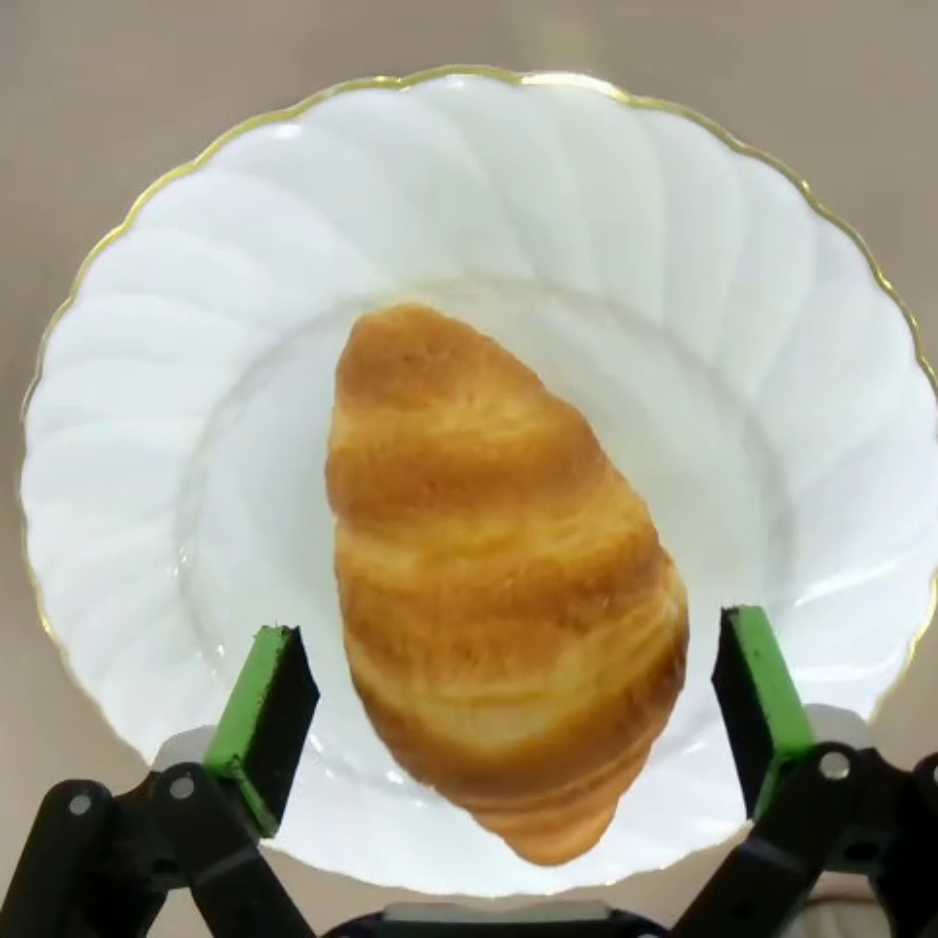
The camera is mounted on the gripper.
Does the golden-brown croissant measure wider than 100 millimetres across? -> No.
